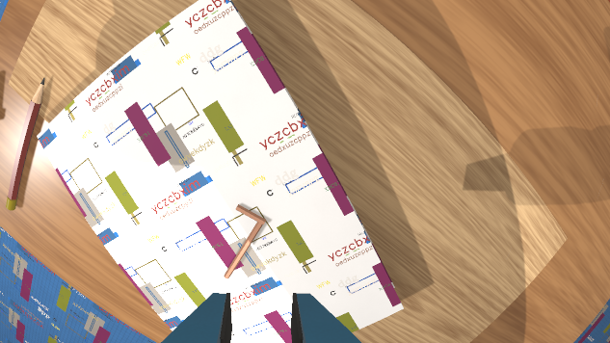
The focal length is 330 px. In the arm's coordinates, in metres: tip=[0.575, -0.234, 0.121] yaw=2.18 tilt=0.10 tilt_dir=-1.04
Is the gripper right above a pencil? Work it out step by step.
Pencil: at (24, 146)
Where the gripper would land: (276, 213)
Error right in the picture ~ -0.212 m
Error up in the picture ~ 0.036 m
Picture right, in the arm's axes = (cos(yaw), sin(yaw)) = (cos(2.18), sin(2.18)) = (-0.572, 0.820)
Picture up, in the arm's axes = (-sin(yaw), cos(yaw)) = (-0.820, -0.572)
Move = error right * picture right + error up * picture up = -0.212 * (-0.572, 0.820) + 0.036 * (-0.820, -0.572) = (0.092, -0.194) m
Target = tip + move = (0.575, -0.234) + (0.092, -0.194) = (0.667, -0.428) m
Distance to move = sqrt(0.092**2 + (-0.194)**2) = 0.215 m
Lined up (within 0.02 m)? 0.215 >= 0.02, so no
